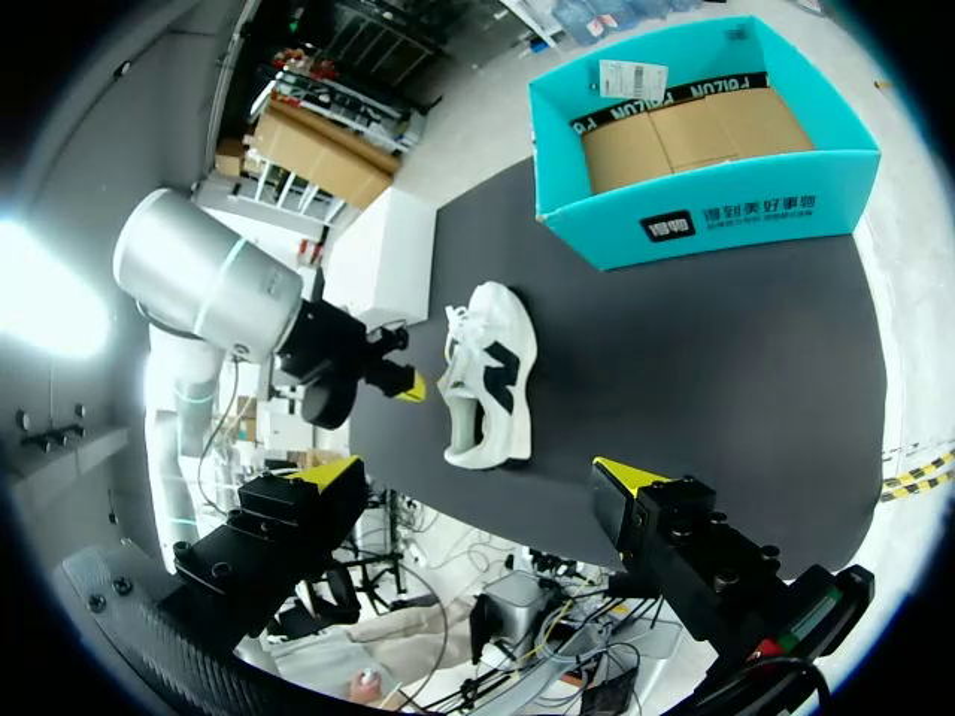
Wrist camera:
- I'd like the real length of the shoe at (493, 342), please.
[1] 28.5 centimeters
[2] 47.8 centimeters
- [1]
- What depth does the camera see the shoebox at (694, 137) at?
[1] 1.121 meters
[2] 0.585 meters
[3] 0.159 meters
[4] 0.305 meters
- [4]
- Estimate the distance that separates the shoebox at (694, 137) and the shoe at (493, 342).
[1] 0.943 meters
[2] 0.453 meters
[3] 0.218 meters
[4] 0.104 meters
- [2]
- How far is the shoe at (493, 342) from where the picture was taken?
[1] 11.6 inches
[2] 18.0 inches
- [2]
